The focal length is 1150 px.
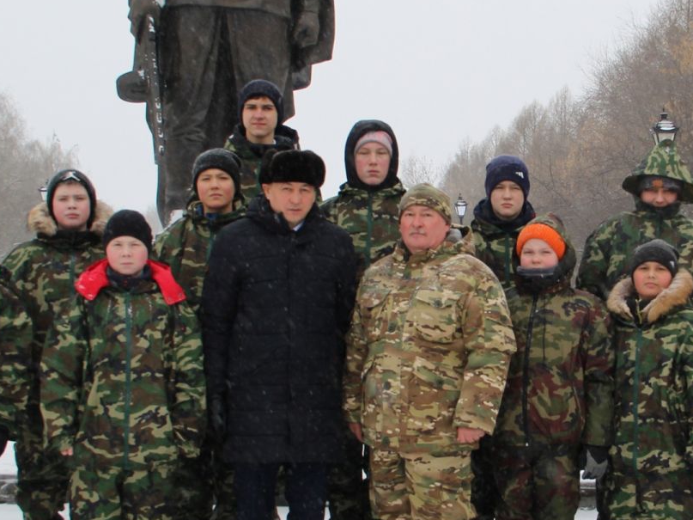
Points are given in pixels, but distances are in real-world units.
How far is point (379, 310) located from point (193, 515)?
4.81 ft

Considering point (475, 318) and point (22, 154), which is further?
point (22, 154)

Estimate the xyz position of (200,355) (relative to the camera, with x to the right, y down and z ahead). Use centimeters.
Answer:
(-62, 41, 507)

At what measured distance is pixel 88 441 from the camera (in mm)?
4958

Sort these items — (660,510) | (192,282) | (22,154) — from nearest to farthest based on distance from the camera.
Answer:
(660,510) < (192,282) < (22,154)

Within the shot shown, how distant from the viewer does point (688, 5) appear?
42.7m

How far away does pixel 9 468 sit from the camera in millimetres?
7673

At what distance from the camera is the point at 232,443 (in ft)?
16.0

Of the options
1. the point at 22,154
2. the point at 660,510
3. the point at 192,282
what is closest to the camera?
the point at 660,510

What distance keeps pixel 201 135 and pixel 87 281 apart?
2.14m

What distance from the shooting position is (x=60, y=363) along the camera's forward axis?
16.5ft

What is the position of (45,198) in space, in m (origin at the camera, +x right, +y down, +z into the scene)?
(-1.45, -0.29, 5.95)

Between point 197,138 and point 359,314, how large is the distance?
245cm

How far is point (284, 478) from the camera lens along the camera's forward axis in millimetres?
5831

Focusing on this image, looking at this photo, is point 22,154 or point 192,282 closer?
point 192,282

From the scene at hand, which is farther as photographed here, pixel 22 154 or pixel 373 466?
pixel 22 154

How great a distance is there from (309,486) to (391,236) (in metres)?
1.36

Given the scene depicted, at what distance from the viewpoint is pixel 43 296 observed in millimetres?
5674

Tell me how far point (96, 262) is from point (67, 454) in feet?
3.02

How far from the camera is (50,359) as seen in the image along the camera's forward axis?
16.6 ft

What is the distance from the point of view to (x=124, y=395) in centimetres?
498

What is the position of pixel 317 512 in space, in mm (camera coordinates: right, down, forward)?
(-122, 1077, 4908)

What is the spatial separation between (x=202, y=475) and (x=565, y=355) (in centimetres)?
183
